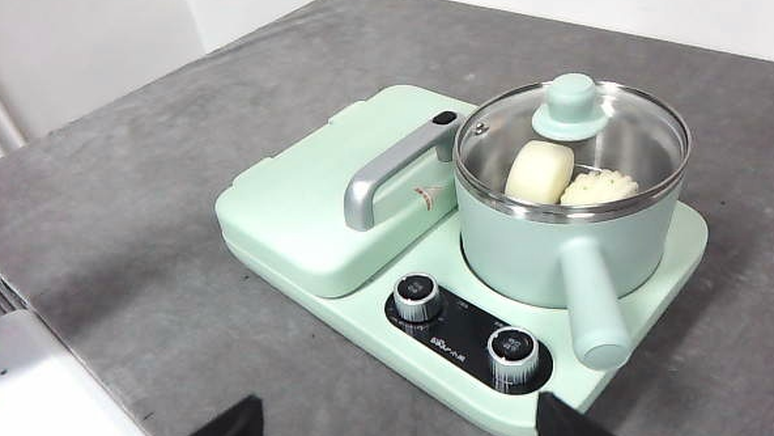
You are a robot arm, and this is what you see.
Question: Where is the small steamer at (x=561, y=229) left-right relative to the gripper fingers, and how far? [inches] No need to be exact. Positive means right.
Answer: +4

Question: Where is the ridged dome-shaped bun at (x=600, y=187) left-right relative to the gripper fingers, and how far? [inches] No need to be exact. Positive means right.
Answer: +6

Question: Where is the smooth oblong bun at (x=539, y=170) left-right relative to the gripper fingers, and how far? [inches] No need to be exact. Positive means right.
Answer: +4

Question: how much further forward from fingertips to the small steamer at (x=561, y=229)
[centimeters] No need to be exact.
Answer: 25

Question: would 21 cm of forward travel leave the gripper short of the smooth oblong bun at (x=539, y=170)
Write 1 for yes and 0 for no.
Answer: 1

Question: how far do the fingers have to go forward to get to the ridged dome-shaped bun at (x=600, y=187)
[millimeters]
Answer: 297

